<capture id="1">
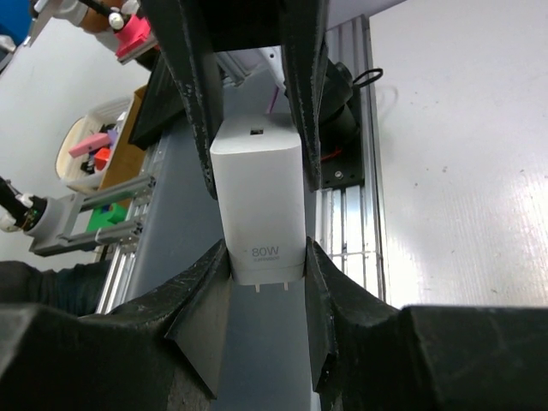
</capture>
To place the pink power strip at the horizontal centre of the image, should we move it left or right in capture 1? right
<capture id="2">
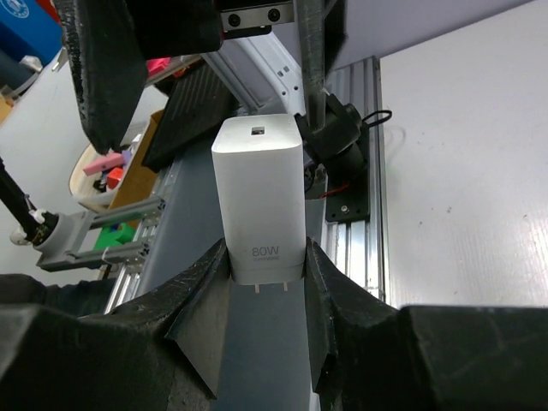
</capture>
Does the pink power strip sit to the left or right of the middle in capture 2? left
